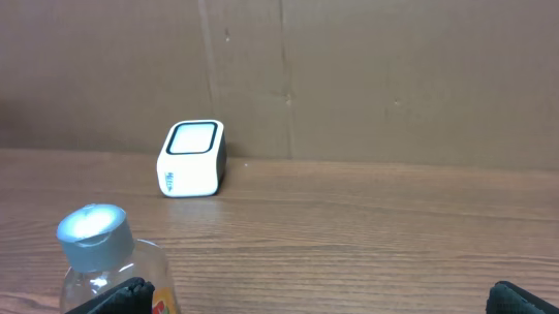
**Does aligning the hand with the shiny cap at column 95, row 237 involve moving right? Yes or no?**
no

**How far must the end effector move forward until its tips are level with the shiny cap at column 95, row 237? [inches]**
2.8

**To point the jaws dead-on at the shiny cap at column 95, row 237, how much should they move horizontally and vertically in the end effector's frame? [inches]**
left by 4.8 and down by 1.2

